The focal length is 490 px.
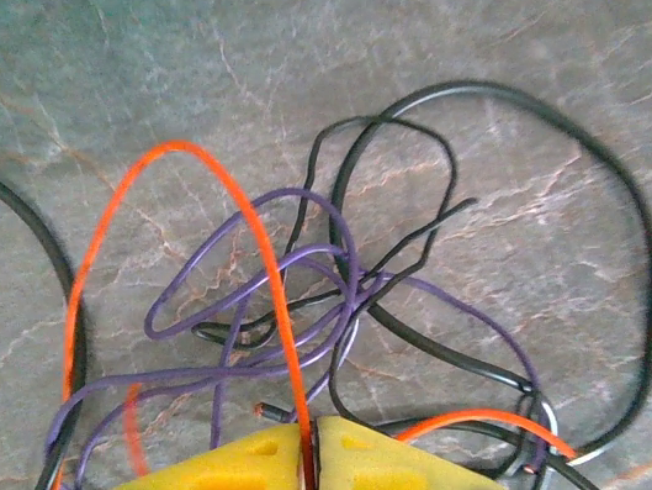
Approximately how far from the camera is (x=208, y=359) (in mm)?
124

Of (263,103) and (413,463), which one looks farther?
(263,103)

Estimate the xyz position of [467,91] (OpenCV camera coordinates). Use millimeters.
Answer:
(39, -42, 136)

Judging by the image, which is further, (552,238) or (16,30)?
(552,238)

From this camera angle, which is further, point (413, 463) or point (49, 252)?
point (49, 252)

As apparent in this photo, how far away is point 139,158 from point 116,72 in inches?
0.88

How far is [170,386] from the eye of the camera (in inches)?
4.81

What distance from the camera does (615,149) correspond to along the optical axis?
0.468 ft

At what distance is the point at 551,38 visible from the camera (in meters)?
0.14

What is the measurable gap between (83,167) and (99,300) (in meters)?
0.03

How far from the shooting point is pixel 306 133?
128mm

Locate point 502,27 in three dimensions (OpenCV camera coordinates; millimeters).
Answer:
(48, -60, 137)

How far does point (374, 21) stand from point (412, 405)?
0.341 feet

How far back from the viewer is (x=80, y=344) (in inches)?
4.61

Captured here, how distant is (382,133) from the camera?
132mm

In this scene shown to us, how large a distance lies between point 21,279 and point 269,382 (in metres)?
0.07

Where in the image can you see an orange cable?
[273,282]

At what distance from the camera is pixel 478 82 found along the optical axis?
0.14 metres
